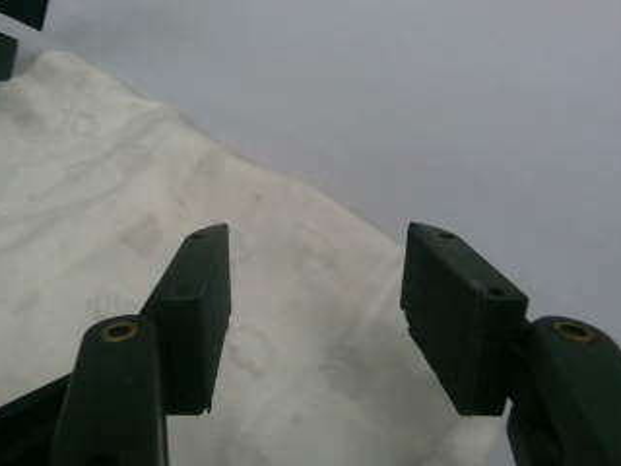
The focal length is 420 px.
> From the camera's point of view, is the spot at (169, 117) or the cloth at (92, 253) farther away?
the spot at (169, 117)
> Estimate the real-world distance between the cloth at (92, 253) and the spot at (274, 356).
8.9 centimetres
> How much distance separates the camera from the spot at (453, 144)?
19.0 centimetres
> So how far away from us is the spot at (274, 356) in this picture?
13.8 centimetres
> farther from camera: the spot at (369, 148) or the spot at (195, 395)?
the spot at (369, 148)
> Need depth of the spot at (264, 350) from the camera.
13.9 centimetres
